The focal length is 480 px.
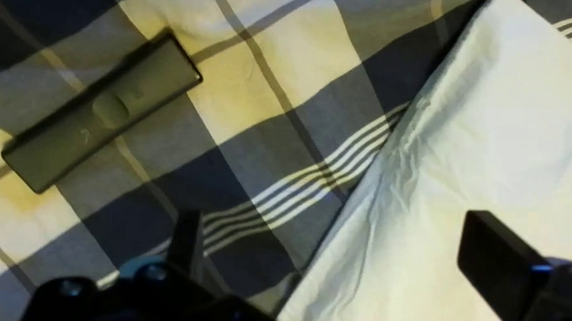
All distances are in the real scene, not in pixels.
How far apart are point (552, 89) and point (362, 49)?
0.169 metres

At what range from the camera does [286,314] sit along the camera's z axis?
1.601ft

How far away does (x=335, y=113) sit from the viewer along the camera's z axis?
0.441 meters

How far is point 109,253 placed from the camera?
0.450 meters

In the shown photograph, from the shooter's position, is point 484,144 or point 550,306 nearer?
point 550,306

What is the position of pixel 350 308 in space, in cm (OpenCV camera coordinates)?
(6.1, 14.3, 46.3)

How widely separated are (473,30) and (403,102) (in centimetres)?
8.1

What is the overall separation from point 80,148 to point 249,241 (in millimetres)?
182

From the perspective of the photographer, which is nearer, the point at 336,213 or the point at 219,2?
the point at 219,2

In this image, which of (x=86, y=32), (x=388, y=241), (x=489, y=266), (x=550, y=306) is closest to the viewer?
(x=550, y=306)

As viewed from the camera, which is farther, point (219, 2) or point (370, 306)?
point (370, 306)

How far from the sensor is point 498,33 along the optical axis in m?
0.427

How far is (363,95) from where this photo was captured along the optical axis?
44.1 cm

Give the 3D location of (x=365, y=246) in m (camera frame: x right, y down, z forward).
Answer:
(0.073, 0.081, 0.458)

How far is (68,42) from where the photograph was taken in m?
0.388

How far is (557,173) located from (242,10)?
314 millimetres

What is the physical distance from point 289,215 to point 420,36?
0.199m

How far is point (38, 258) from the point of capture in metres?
0.437

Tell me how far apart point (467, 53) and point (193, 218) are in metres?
0.352

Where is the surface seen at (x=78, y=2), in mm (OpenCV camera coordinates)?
(-168, -129, 380)

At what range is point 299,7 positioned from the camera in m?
0.405

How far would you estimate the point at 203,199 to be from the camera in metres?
0.449

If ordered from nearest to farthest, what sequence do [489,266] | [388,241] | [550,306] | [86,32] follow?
[550,306] < [489,266] < [86,32] < [388,241]
